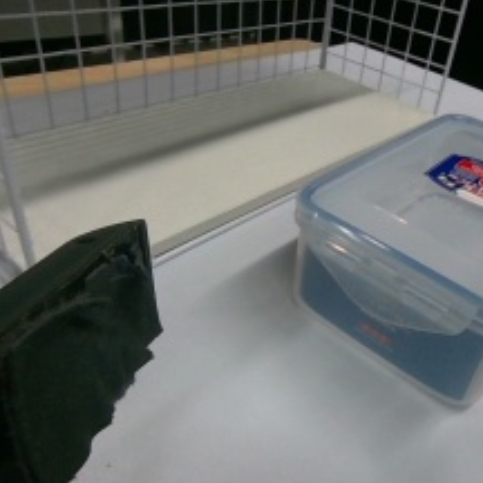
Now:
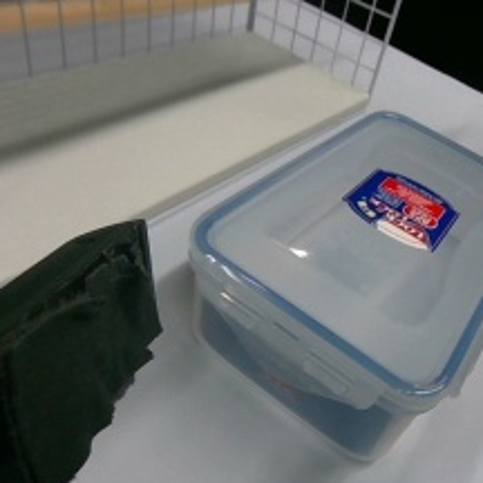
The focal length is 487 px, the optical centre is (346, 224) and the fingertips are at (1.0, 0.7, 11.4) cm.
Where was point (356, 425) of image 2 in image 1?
[450, 364]
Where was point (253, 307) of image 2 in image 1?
[354, 250]
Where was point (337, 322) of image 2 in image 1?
[430, 260]
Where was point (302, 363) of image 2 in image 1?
[401, 295]
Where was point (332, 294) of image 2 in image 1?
[423, 240]
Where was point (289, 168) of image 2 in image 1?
[375, 153]
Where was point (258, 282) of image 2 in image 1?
[357, 230]
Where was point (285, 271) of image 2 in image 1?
[380, 223]
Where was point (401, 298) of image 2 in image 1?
out of view
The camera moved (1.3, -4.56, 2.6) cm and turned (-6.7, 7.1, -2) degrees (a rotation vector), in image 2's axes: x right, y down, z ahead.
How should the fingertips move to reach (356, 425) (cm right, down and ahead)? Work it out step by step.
Match in image 1: (450, 364)
Lens distortion: small
With the camera's turn undone = (450, 364) rotated by (6.7, -7.1, 2) degrees = (383, 304)
Shift in y = 304 - 425 = -121 px
Pixels from centre = 304 - 224 = 80 px
Depth = (focal length × move down - pixels from centre × move ahead) / shift = (487 × (-4.56) - 80 × 2.6) / (-121) = (-2220.72 - 208) / (-121) = -2428.72 / (-121) = 20.1 cm
Right of the camera = (x - centre x) × depth / focal length = (356 - 346) × 20.1 / 487 = 0.4 cm
Down from the camera = (y - centre y) × depth / focal length = (425 - 224) × 20.1 / 487 = 8.3 cm
From the fingertips = (right, down, depth) - fingertips = (0.4, 8.3, 20.1) - (1.0, 0.7, 11.4) = (-0.6, 7.6, 8.7) cm
Is that point where the fingertips would close? no
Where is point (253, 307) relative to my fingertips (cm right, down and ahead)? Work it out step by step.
Match in image 1: (354, 250)
Lens distortion: small
With the camera's turn undone = (354, 250) rotated by (6.7, -7.1, 2) degrees = (293, 192)
Shift in y = 192 - 307 = -115 px
Pixels from centre = 192 - 224 = -32 px
Depth = (focal length × move down - pixels from centre × move ahead) / shift = (487 × (-4.56) - (-32) × 2.6) / (-115) = (-2220.72 - (-83.2)) / (-115) = -2137.52 / (-115) = 18.6 cm
Right of the camera = (x - centre x) × depth / focal length = (253 - 346) × 18.6 / 487 = -3.6 cm
Down from the camera = (y - centre y) × depth / focal length = (307 - 224) × 18.6 / 487 = 3.2 cm
From the fingertips = (right, down, depth) - fingertips = (-3.6, 3.2, 18.6) - (1.0, 0.7, 11.4) = (-4.6, 2.5, 7.2) cm
Is that point where the fingertips would close? no
